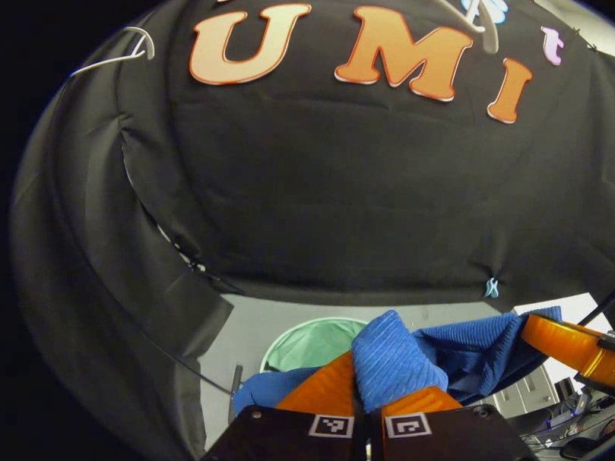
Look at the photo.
[request] does the camera sit more than 5 cm from the blue knit garment located at (401, 355)
(yes/no)
[reply] Yes.
[request] Estimate, in the real 3D scene, the distance from the spot at (236, 277) to the blue knit garment located at (401, 355). Roughly is fine. Tell me briefly.
[reply] Best guess: 103 cm.
[request] Does the gap between the lens and the spot at (236, 277) exceed 50 cm? (yes/no)
[reply] Yes.
[request] Give me the depth of the spot at (435, 279). Roughly is fine. Tell me briefly.
[reply] Maybe 99 cm.
[request] distance the spot at (325, 314) and the spot at (434, 97)
Roughly is fine. Tell me briefly.
[reply] ~105 cm
[request] How far does the camera sit from the spot at (434, 97)? Roughly is fine. Tell me briefly.
[reply] Close to 50 cm.
[request] whats closer to the camera the spot at (325, 314) or the spot at (281, 175)
Tell me briefly.
[reply] The spot at (281, 175).
